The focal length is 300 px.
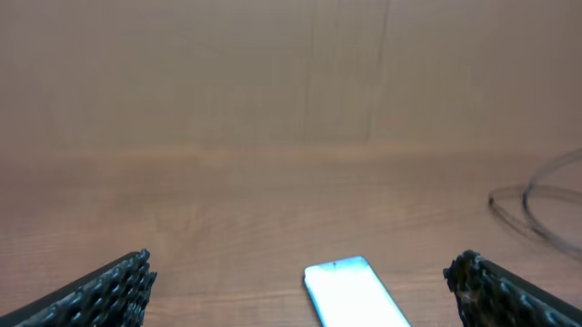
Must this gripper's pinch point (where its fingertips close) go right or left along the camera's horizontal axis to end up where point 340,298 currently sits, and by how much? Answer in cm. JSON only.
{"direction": "right", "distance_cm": 4.9}

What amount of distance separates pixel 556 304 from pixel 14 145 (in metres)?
0.774

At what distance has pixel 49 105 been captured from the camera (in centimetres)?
54.0

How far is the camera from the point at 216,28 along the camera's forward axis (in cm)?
53.0

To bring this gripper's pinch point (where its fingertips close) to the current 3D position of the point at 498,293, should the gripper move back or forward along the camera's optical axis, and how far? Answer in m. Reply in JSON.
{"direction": "back", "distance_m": 0.021}

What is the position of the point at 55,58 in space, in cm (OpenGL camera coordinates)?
(-41.2, 18.5, -51.0)

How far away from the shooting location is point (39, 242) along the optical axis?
0.348 meters

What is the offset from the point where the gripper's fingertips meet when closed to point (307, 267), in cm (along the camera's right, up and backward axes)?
(1.9, -8.2, -23.7)

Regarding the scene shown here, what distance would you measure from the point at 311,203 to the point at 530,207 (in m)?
0.343

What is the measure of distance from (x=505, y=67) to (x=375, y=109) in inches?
12.16

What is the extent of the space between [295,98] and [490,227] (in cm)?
40.3

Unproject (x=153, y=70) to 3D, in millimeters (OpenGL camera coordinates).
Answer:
(-256, 174, -543)

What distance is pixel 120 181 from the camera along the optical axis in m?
0.475

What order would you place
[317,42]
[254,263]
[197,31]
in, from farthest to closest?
[317,42], [197,31], [254,263]

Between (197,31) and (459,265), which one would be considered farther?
(197,31)

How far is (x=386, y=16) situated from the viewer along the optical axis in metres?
0.567

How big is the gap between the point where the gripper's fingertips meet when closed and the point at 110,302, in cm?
4.9

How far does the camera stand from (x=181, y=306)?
282 mm

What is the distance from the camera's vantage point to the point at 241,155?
57.4 cm

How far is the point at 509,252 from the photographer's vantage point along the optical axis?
365 millimetres

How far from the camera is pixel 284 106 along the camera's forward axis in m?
0.611

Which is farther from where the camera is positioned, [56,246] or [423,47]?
[423,47]

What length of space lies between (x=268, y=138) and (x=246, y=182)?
0.558 ft

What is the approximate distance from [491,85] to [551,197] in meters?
0.296

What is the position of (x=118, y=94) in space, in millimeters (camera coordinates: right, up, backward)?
(-325, 131, -551)

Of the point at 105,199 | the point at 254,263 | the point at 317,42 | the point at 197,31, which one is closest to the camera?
the point at 254,263

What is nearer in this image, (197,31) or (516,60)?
(197,31)
